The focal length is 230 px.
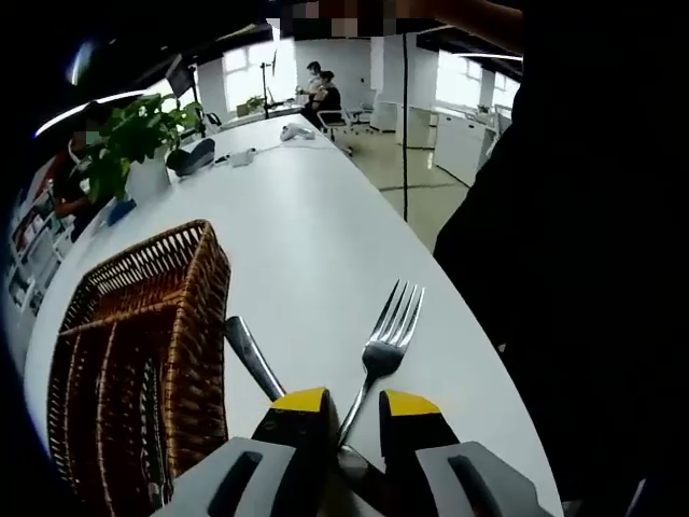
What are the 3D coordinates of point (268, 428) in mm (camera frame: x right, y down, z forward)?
(-35, 57, 69)

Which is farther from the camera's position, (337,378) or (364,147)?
(364,147)

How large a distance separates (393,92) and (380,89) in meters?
0.237

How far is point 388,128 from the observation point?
3.618m

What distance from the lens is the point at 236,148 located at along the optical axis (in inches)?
23.79

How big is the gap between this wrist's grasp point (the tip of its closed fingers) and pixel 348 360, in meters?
0.018

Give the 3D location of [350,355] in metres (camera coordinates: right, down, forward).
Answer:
(-0.005, 0.050, 0.143)

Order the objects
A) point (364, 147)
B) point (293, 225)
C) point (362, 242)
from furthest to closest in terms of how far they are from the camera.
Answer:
point (364, 147), point (293, 225), point (362, 242)

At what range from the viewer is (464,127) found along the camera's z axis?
1.719 meters

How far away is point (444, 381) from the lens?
5.08 inches

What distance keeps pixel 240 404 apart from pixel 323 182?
1.025ft

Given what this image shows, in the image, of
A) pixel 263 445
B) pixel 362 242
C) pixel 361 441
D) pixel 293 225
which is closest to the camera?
pixel 263 445

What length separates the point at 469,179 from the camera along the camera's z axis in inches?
76.82

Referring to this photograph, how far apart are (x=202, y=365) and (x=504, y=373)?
0.200 metres

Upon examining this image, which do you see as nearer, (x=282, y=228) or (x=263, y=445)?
(x=263, y=445)

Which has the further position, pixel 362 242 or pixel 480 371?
pixel 362 242

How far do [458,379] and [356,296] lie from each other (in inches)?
3.82

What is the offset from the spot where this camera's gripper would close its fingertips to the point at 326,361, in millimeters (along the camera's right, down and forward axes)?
(-18, 2, 16)

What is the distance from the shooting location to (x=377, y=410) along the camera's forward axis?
0.118 meters

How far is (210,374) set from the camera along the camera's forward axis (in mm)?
112

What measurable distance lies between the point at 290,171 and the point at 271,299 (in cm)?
29.4

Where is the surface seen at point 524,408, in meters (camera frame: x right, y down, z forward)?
(0.116, 0.089, 0.107)

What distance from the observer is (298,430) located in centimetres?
7.0

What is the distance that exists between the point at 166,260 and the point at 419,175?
7.935 feet

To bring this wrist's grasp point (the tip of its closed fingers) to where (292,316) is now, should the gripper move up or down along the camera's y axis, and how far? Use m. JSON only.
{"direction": "up", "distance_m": 0.023}

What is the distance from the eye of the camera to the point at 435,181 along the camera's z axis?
6.779 ft

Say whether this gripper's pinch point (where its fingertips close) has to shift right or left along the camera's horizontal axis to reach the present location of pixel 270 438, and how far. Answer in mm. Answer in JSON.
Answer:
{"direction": "left", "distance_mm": 29}
